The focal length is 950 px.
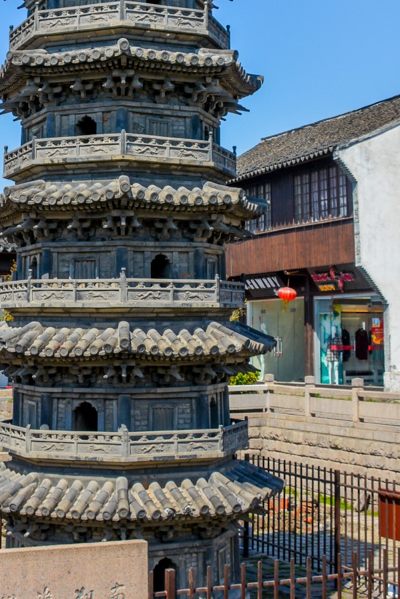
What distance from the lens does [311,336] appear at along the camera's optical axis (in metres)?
37.2

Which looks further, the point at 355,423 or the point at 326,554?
the point at 355,423

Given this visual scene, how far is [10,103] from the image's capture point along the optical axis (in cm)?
1582

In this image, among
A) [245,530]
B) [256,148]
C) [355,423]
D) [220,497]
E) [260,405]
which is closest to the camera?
[220,497]

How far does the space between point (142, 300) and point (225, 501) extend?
119 inches

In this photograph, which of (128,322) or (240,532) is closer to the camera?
(128,322)

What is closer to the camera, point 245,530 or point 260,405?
point 245,530

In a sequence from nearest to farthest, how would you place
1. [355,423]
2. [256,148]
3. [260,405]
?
[355,423] → [260,405] → [256,148]

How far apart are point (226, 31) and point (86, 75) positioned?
9.23 feet

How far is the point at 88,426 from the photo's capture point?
583 inches

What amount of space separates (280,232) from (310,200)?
2243 millimetres

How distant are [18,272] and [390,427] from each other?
1256cm

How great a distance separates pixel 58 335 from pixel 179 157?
3.19 m

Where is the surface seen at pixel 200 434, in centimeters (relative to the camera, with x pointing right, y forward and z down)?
(-2, 1390, 192)

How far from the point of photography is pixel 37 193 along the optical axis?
13684mm

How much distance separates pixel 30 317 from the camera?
579 inches

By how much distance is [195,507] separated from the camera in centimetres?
1324

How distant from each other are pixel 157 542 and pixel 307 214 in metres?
23.9

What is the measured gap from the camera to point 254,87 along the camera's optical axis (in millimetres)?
15965

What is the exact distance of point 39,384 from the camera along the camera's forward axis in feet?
47.2

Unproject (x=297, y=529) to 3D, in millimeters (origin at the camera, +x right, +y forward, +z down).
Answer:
(2005, 20651, 4772)

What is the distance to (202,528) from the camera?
14.1 metres

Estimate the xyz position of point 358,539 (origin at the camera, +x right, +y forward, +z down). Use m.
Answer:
(3.08, 19.57, 4.70)
